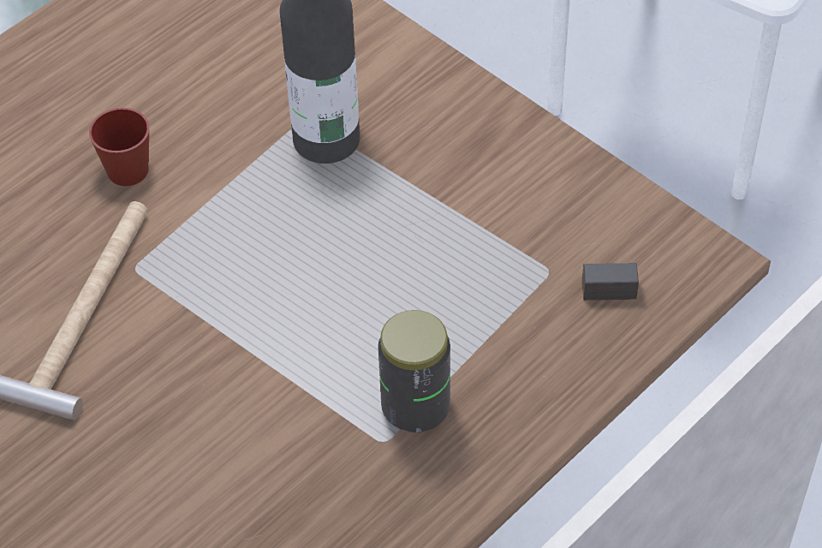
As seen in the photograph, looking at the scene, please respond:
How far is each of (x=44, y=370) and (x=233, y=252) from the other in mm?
284

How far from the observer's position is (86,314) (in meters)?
2.17

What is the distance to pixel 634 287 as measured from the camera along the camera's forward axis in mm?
2173

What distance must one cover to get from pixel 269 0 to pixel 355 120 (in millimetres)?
308

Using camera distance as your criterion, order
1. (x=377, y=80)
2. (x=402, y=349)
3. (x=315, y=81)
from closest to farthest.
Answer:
(x=402, y=349) < (x=315, y=81) < (x=377, y=80)

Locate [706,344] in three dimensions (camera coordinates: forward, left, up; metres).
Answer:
(3.024, -0.495, -0.118)

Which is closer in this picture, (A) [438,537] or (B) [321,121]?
(A) [438,537]

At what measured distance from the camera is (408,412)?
80.49 inches

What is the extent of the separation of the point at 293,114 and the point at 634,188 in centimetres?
44.4

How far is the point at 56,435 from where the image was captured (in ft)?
6.86

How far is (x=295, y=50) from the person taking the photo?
2.18m

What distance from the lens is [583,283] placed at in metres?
2.19

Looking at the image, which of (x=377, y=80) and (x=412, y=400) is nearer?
(x=412, y=400)

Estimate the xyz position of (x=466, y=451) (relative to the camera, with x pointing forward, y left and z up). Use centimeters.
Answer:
(206.7, -6.3, -20.3)

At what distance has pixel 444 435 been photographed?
208.0 centimetres

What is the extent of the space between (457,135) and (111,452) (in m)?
0.63

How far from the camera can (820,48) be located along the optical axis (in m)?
3.44
